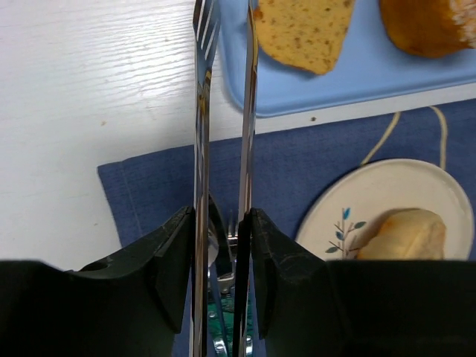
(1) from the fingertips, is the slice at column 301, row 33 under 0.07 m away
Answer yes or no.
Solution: no
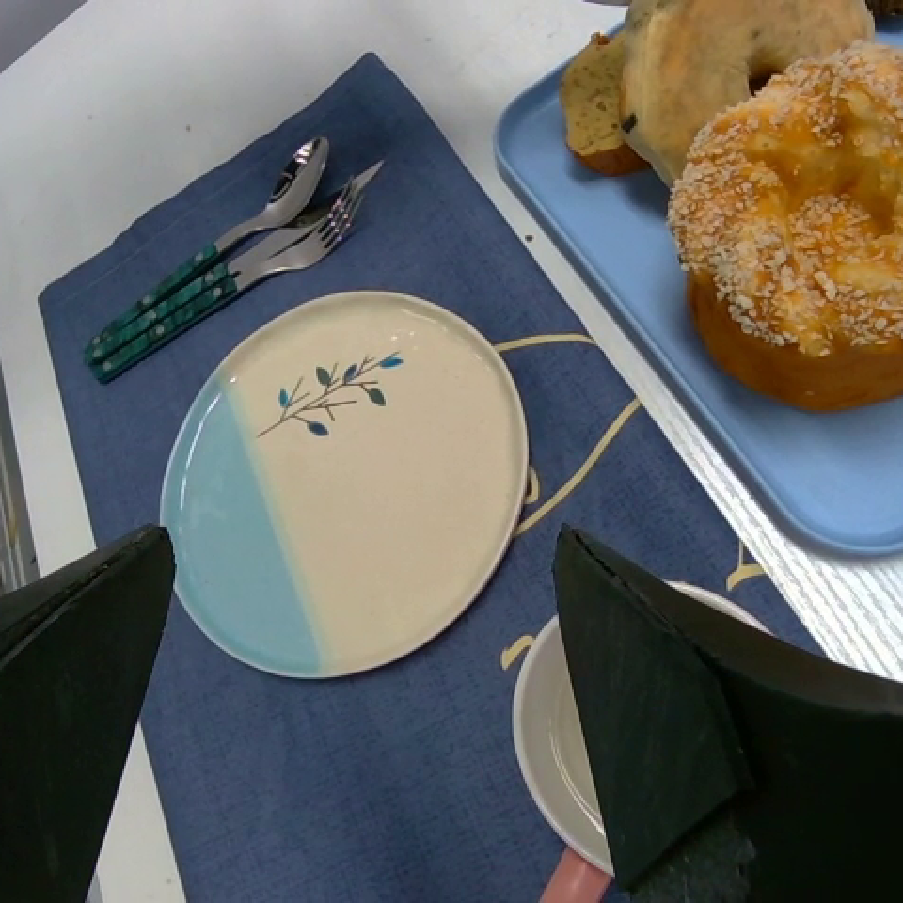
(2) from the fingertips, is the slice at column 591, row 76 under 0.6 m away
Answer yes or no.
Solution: yes
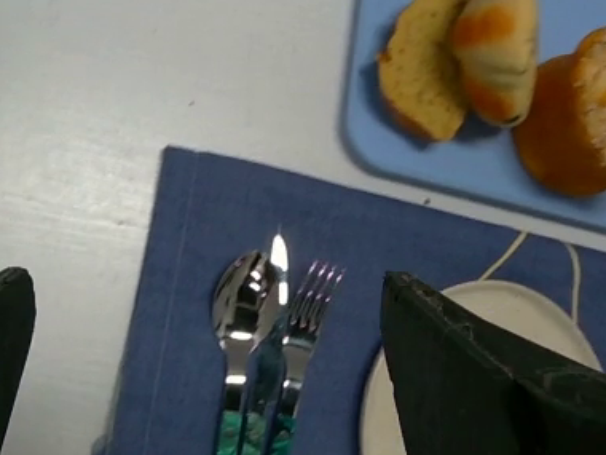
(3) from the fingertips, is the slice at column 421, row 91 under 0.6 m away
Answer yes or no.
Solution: yes
